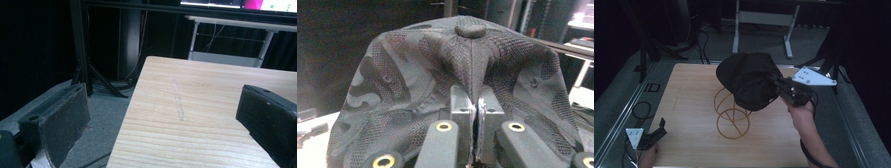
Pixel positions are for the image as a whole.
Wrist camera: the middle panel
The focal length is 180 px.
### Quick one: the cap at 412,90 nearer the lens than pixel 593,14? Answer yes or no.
Yes.

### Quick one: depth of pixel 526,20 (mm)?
Its depth is about 1772 mm.

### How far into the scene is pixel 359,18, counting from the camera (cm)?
About 127.3 cm from the camera.

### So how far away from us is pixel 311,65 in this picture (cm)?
It's roughly 118.2 cm from the lens.

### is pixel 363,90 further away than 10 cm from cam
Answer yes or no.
Yes.

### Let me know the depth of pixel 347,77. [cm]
Depth: 136.3 cm.

